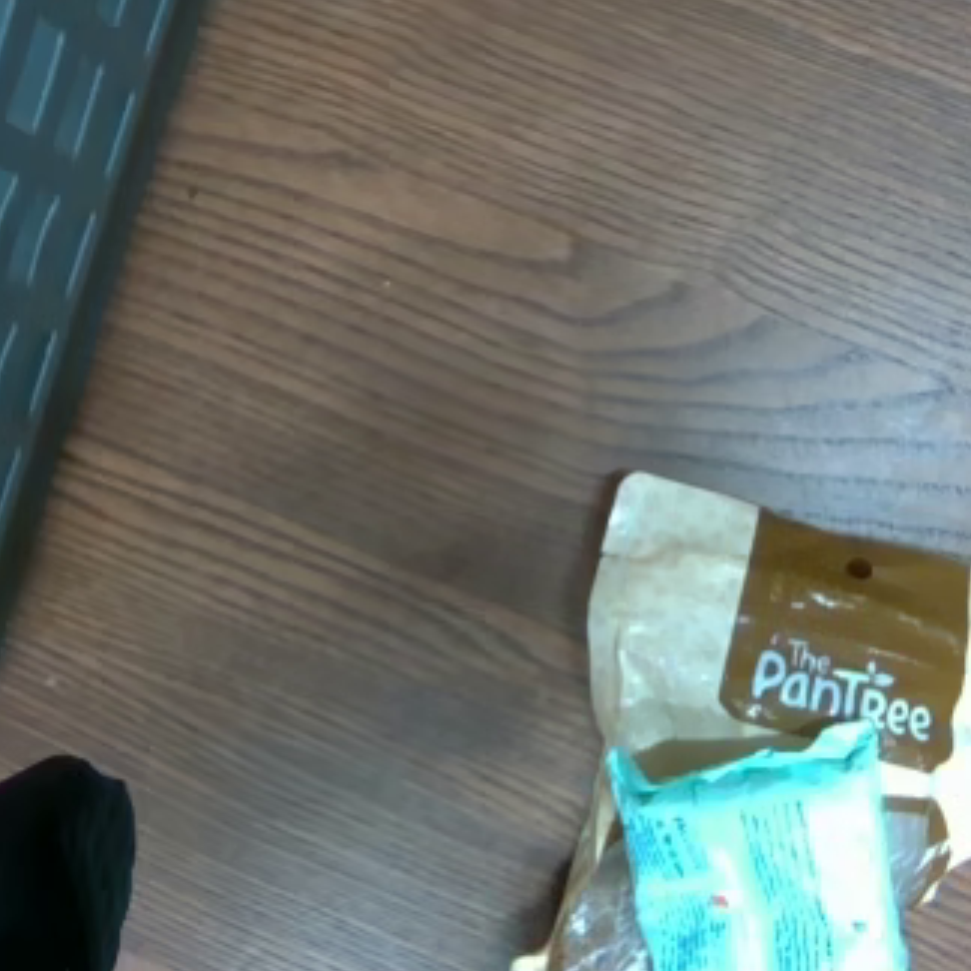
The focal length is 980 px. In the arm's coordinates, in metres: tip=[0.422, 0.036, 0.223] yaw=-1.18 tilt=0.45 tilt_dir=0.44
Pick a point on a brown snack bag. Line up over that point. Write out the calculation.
Brown snack bag: pixel (777, 630)
Going straight down, the gripper lands at: (599, 583)
Offset right in the picture: about 0.053 m
Offset up in the picture: about -0.013 m
Picture right, in the arm's axes = (cos(yaw), sin(yaw)) = (cos(-1.18), sin(-1.18)) = (0.381, -0.925)
Picture up, in the arm's axes = (-sin(yaw), cos(yaw)) = (0.925, 0.381)
Move = offset right * picture right + offset up * picture up = 0.053 * (0.381, -0.925) + (-0.013) * (0.925, 0.381) = (0.008, -0.054) m
Goal = tip + move = (0.422, 0.036) + (0.008, -0.054) = (0.430, -0.018) m
Distance to move = sqrt(0.008^2 + (-0.054)^2) = 0.055 m
Lined up to begin with (within 0.02 m)? 0.055 >= 0.02, so no
